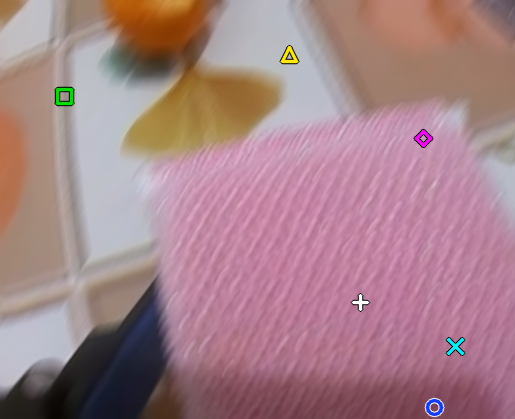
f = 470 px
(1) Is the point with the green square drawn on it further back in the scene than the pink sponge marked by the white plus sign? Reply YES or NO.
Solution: YES
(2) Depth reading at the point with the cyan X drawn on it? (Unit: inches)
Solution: 3.3 inches
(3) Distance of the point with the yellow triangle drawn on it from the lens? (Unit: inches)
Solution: 6.0 inches
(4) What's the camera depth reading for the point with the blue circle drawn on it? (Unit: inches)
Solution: 3.1 inches
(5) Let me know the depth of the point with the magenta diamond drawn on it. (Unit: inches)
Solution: 4.2 inches
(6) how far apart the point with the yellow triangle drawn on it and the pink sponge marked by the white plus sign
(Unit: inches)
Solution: 3.8 inches
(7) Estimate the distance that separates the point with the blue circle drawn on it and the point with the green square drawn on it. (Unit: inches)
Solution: 6.1 inches
